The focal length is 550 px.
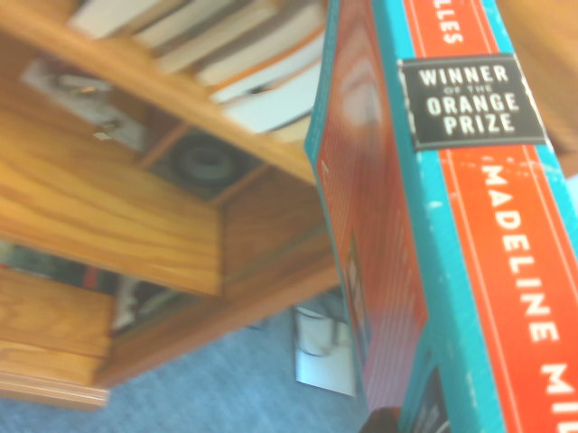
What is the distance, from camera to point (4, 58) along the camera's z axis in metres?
0.740

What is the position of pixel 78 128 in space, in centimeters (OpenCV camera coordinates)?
(-29.5, -11.5, 76.8)

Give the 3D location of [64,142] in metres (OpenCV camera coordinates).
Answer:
(-0.305, -0.092, 0.746)

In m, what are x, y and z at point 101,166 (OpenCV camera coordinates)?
(-0.263, -0.063, 0.769)

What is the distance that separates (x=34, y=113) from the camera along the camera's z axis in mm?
736

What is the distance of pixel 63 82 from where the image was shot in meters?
0.733

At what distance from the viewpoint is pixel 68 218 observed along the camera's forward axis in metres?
0.704

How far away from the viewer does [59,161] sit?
2.394 ft

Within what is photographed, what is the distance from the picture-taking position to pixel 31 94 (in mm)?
742

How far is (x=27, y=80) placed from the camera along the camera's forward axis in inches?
28.78

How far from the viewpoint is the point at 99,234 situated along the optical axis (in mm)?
724

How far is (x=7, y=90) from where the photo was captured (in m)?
0.723
